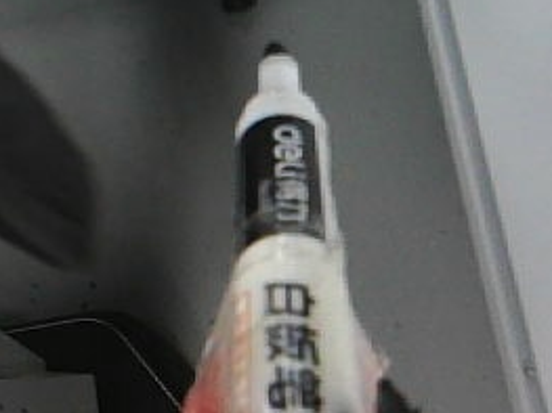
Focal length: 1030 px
### Give the depth of the point at column 324, row 353 relative to the camera. Report lengths in cm.
~11.9 cm

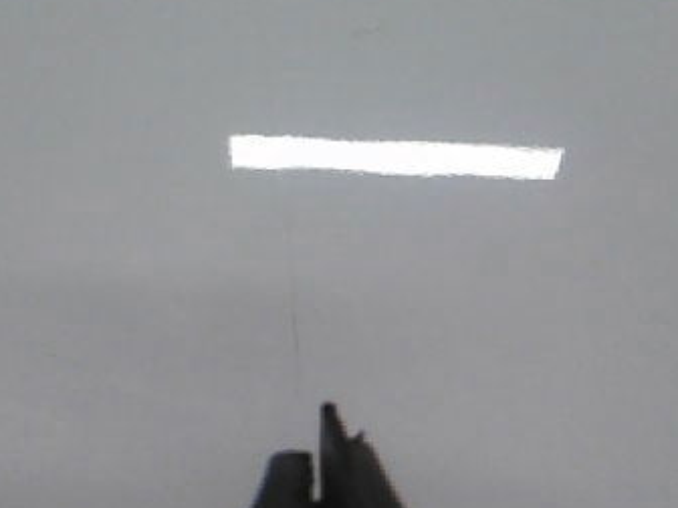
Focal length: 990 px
### Give the depth of the point at column 509, row 204 relative to the camera. Report lengths in cm.
~30.7 cm

